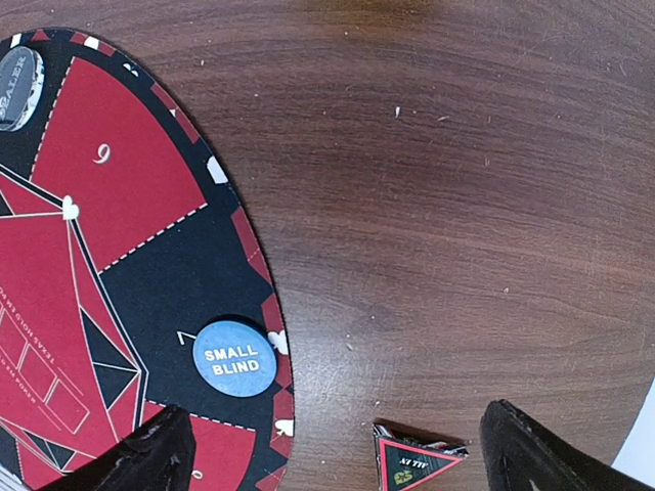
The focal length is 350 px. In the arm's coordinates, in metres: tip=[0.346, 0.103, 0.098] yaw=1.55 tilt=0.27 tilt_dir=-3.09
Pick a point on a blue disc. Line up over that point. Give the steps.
Blue disc: pixel (235, 360)
Going straight down, the gripper lands at: (340, 323)
Offset right in the picture ≈ -0.058 m
Offset up in the picture ≈ -0.020 m
Picture right, in the arm's axes = (cos(yaw), sin(yaw)) = (cos(1.55), sin(1.55)) = (0.021, 1.000)
Picture up, in the arm's axes = (-sin(yaw), cos(yaw)) = (-1.000, 0.021)
Move = offset right × picture right + offset up × picture up = -0.058 × (0.021, 1.000) + (-0.020) × (-1.000, 0.021) = (0.019, -0.058) m
Target = tip + move = (0.346, 0.103) + (0.019, -0.058) = (0.365, 0.045) m
Length of the move = √(0.019² + (-0.058)²) = 0.061 m
Lined up before the move (within 0.02 m)? 0.061 ≥ 0.02, so no
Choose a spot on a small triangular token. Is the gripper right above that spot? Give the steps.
Small triangular token: pixel (407, 462)
Going straight down, the gripper lands at: (340, 323)
Offset right in the picture ≈ 0.041 m
Offset up in the picture ≈ -0.095 m
Picture right, in the arm's axes = (cos(yaw), sin(yaw)) = (cos(1.55), sin(1.55)) = (0.021, 1.000)
Picture up, in the arm's axes = (-sin(yaw), cos(yaw)) = (-1.000, 0.021)
Move = offset right × picture right + offset up × picture up = 0.041 × (0.021, 1.000) + (-0.095) × (-1.000, 0.021) = (0.096, 0.039) m
Target = tip + move = (0.346, 0.103) + (0.096, 0.039) = (0.442, 0.142) m
Length of the move = √(0.096² + 0.039²) = 0.104 m
Lined up (within 0.02 m)? 0.104 ≥ 0.02, so no
